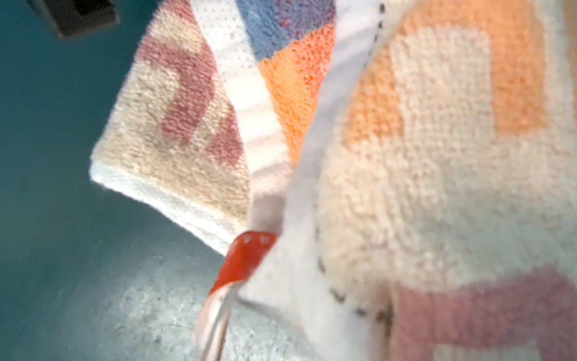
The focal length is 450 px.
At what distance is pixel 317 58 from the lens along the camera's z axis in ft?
0.44

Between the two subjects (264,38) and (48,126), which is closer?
(264,38)

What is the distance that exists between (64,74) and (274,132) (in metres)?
0.09

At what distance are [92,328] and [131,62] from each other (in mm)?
88

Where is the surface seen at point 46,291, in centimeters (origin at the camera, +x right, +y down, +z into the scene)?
(-8.1, 3.5, 18.7)

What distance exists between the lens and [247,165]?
5.90 inches

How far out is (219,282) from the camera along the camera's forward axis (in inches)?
5.88

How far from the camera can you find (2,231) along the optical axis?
0.19 meters

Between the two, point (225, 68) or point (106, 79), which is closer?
point (225, 68)

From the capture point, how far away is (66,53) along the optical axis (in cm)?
18.0

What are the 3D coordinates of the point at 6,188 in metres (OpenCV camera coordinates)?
(-0.097, 0.001, 0.191)

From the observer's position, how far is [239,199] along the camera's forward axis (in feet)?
0.50

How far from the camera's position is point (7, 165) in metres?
0.19

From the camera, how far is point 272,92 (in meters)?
0.14

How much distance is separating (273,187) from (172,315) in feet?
0.19

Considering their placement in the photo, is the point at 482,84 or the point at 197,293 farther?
the point at 197,293

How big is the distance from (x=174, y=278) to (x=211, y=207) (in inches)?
1.17

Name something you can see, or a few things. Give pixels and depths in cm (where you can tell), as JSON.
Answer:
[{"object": "red tag", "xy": [241, 260], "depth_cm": 14.2}, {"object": "striped towel", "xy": [480, 180]}]
